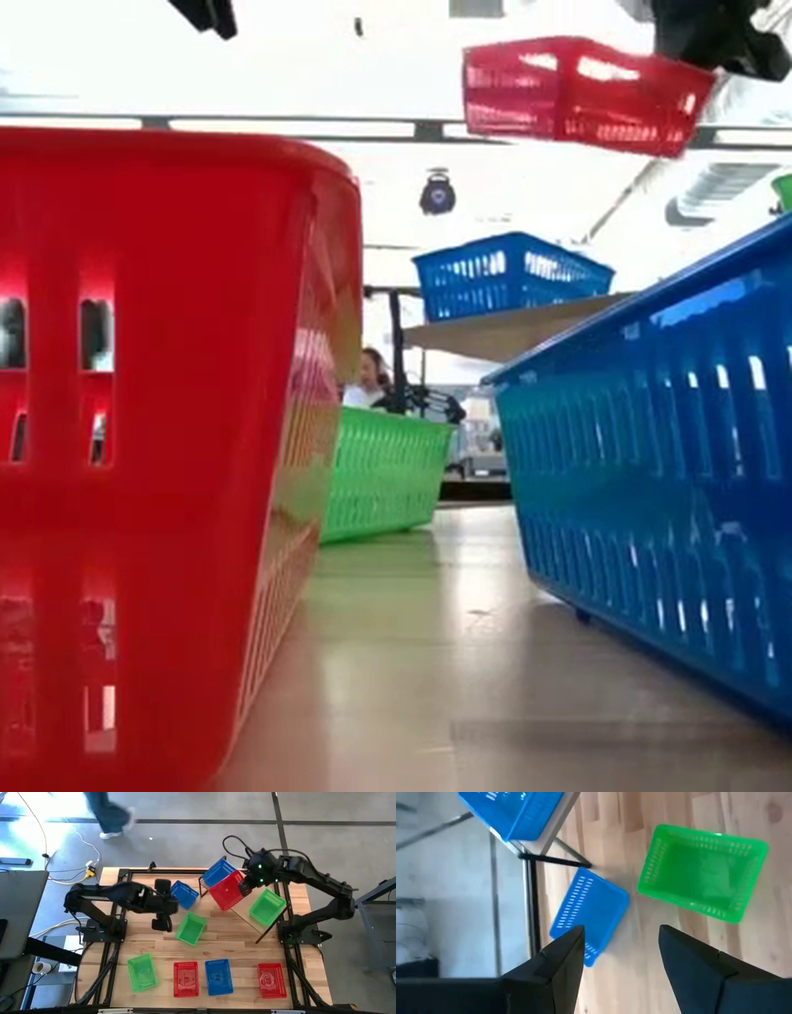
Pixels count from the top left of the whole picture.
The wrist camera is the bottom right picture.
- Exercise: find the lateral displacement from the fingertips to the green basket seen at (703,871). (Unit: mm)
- 149 mm right
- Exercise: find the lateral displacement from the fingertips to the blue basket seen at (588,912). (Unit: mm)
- 48 mm left
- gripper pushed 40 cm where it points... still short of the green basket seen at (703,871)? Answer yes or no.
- No
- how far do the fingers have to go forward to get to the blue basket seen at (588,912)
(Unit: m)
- 0.310 m
